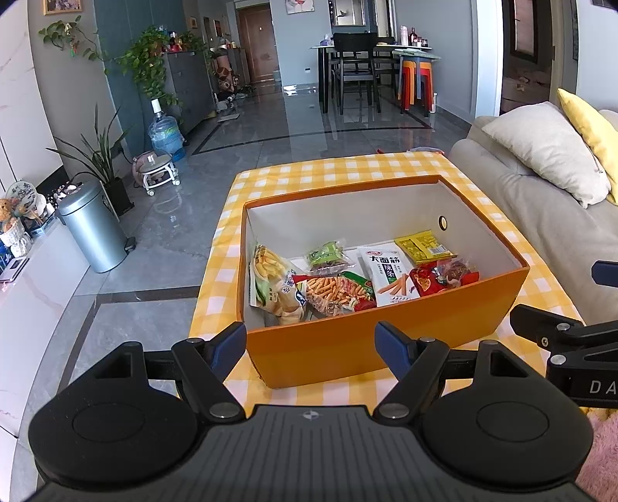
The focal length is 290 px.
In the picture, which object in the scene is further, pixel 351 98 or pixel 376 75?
pixel 351 98

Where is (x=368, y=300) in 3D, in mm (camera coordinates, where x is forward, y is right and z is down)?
(311, 64, 47)

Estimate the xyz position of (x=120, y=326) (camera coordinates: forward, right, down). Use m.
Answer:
(0.873, -0.696, 0.251)

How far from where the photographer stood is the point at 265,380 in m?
0.271

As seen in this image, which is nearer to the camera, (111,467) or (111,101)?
(111,467)

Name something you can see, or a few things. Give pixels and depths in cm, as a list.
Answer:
- white pack [386,270]: 36.6 cm
- yellow sachet [423,245]: 40.9 cm
- yellow checked table [309,173]: 66.8 cm
- orange box [348,347]: 24.8 cm
- green pack [328,252]: 38.2 cm
- steel bin [92,227]: 99.3 cm

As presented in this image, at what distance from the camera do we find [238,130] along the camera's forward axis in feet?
8.341

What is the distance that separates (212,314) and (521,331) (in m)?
0.357

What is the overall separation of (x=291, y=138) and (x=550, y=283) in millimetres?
2121

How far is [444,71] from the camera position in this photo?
6.953 feet

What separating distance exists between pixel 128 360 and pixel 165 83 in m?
2.790

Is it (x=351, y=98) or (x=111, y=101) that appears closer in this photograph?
(x=111, y=101)

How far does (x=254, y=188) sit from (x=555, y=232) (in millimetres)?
712

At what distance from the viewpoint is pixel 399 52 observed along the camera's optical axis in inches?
82.73

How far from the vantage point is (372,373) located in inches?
11.46

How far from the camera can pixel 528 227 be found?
0.551m

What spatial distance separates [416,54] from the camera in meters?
1.995

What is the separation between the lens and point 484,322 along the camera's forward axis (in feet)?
0.903
